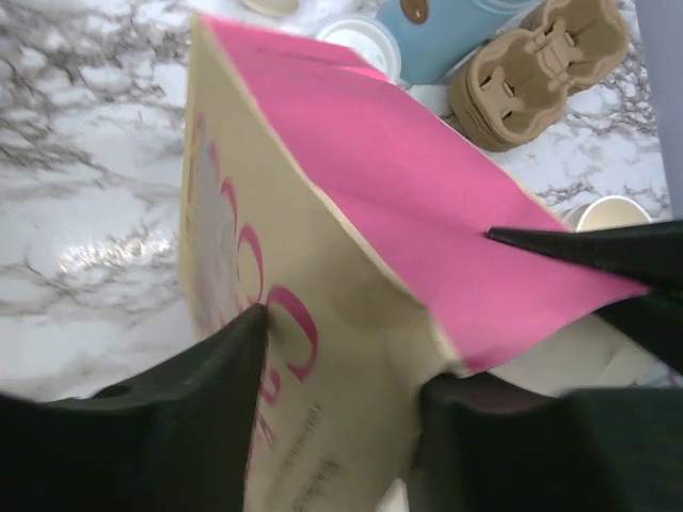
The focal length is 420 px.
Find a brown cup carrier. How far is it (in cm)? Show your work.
Location: (510, 91)
Opposite edges: (510, 32), (566, 101)
Size in the image = √((566 - 510)² + (101 - 32)²) = 89 px
Real size ≈ 9.3 cm
Distance = focal length × real size / size in the image = 420 × 9.3 / 89 = 43.9 cm
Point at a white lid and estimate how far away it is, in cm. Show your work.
Location: (361, 34)
Opposite edges: (331, 20), (400, 60)
Size in the image = √((400 - 331)² + (60 - 20)²) = 80 px
Real size ≈ 8.1 cm
Distance = focal length × real size / size in the image = 420 × 8.1 / 80 = 42.5 cm
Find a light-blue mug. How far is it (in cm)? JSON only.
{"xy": [438, 32], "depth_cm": 39.3}
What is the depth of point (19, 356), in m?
0.338
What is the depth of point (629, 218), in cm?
31.8
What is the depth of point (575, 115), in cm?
56.4
